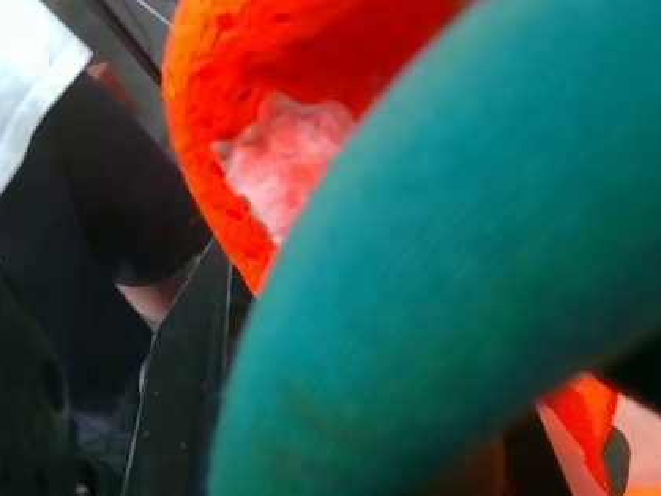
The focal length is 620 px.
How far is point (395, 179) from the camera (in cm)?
5.5
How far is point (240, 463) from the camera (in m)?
0.061
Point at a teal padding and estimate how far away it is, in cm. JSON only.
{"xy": [557, 193], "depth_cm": 5.0}
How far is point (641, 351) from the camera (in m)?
0.061
